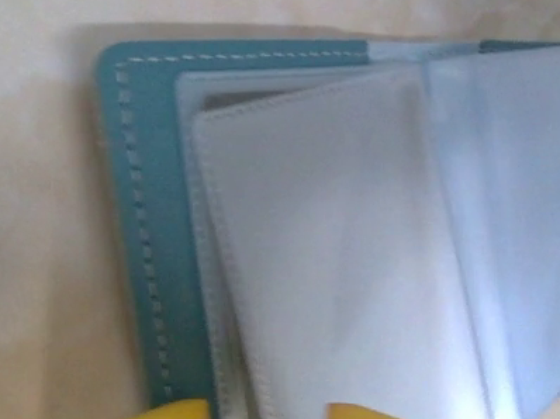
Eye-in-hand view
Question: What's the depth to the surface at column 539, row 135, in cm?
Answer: Maybe 15.0 cm.

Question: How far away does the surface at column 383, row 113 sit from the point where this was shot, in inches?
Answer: Close to 4.4 in.

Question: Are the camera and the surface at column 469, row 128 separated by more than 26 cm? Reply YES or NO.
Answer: NO

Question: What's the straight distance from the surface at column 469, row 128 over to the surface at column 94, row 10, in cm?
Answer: Somewhere around 8.6 cm.

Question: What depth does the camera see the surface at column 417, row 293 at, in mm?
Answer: Approximately 116 mm.

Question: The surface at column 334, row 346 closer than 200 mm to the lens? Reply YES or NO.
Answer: YES

